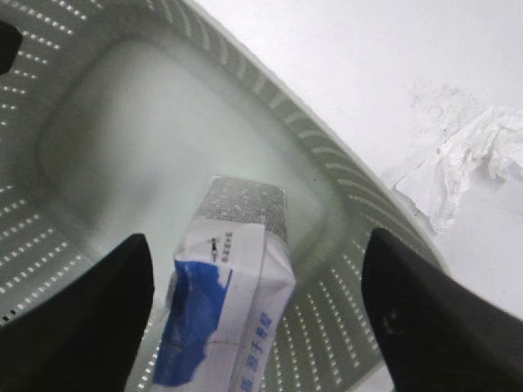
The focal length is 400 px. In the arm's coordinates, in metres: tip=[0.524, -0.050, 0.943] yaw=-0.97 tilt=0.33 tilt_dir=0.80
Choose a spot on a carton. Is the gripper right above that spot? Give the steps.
Carton: pixel (232, 309)
Where the gripper would land: (259, 265)
Offset right in the image ≈ -0.008 m
Offset up in the image ≈ -0.012 m
Image right, in the arm's axes = (cos(yaw), sin(yaw)) = (cos(-0.97), sin(-0.97)) = (0.565, -0.825)
Image up, in the arm's axes = (-sin(yaw), cos(yaw)) = (0.825, 0.565)
Move = offset right × image right + offset up × image up = -0.008 × (0.565, -0.825) + (-0.012) × (0.825, 0.565) = (-0.014, 0.000) m
Target = tip + move = (0.524, -0.050) + (-0.014, 0.000) = (0.510, -0.050) m
Distance to move = √((-0.014)² + 0.000²) = 0.014 m
Lined up (within 0.02 m)? 0.014 < 0.02, so yes
